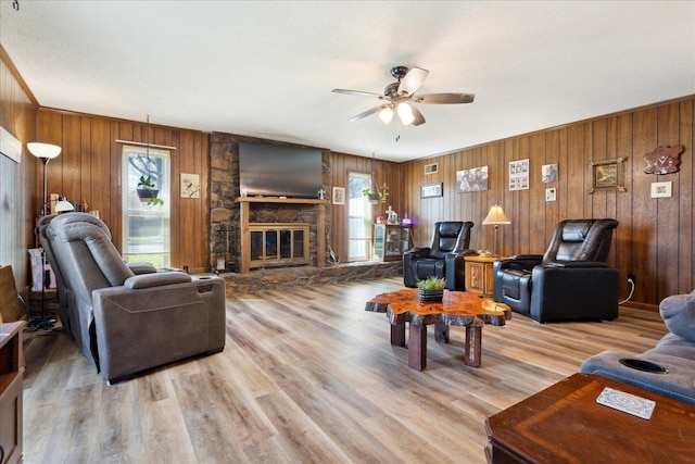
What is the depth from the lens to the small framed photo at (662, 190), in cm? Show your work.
Edges: (650, 189), (672, 189)
Actual size across the view ≈ 25.4 cm
Size in the image = 672 − 650 = 22 px
Focal length ≈ 330 px
Distance from the camera = focal length × actual size / size in the image = 330 × 25.4 / 22 = 381.0 cm
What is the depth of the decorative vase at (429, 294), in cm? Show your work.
Edges: (418, 295), (443, 296)
Actual size across the view ≈ 19.4 cm
Size in the image = √((443 − 418)² + (296 − 295)²) = 25 px
Distance from the camera = focal length × actual size / size in the image = 330 × 19.4 / 25 = 256.1 cm
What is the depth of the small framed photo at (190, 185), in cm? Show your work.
Edges: (190, 173), (190, 198)
Actual size across the view ≈ 37.6 cm
Size in the image = 198 − 173 = 25 px
Distance from the camera = focal length × actual size / size in the image = 330 × 37.6 / 25 = 496.3 cm
